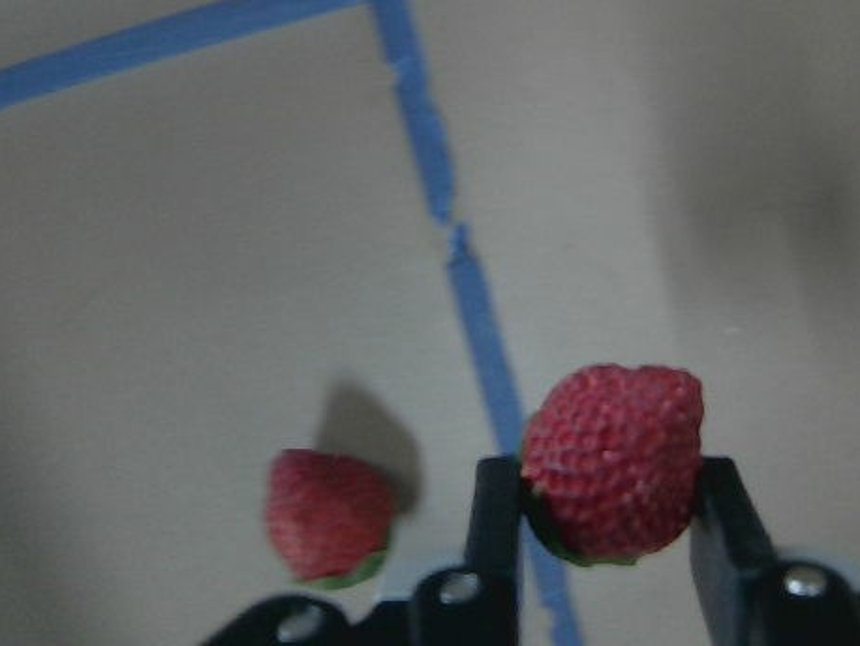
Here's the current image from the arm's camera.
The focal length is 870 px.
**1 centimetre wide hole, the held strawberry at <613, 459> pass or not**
No

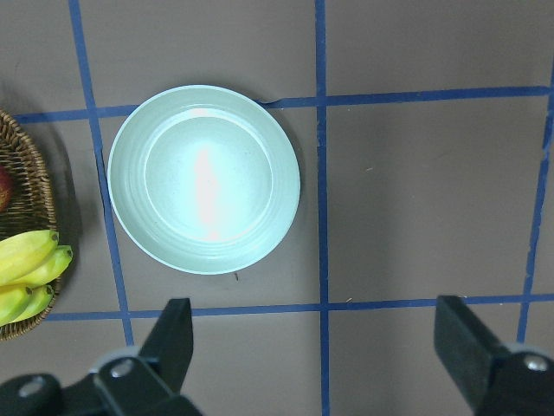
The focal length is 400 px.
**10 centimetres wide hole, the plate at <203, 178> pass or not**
No

